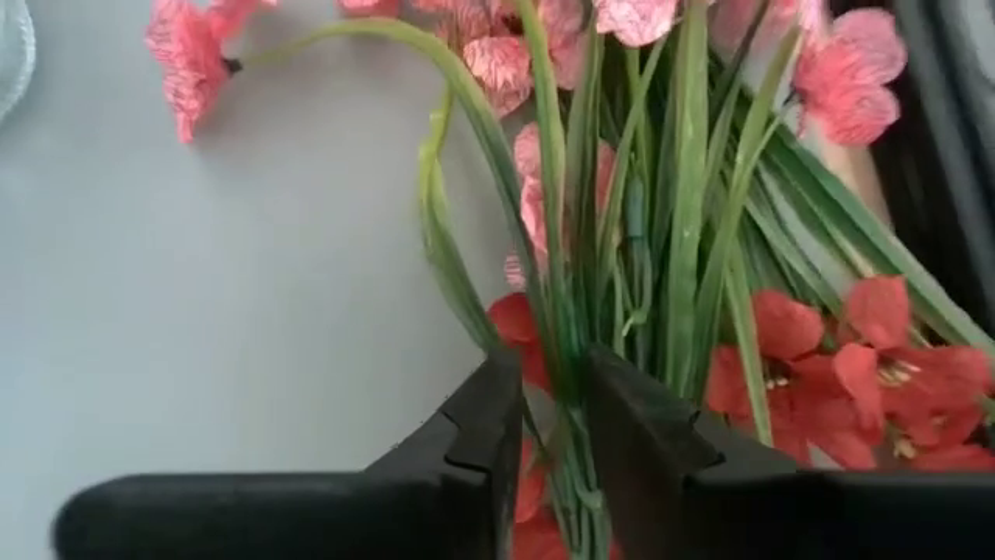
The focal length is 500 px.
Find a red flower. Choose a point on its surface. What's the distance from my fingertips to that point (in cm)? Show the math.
Where the fingertips would meet: at (546, 367), depth ≈ 10.9 cm
Red flower: at (509, 311), depth ≈ 11.7 cm
Forward = object depth − fingertip depth = 11.7 − 10.9 = 0.8 cm
Right of the fingertips ≈ -0.8 cm
Down from the fingertips ≈ -1.1 cm
Straight-line distance = √(forward² + right² + down²) = √(0.8² + (-0.8)² + (-1.1)²) = 1.6 cm
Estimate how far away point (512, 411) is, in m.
0.076
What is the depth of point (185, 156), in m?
0.131
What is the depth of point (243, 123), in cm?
13.4
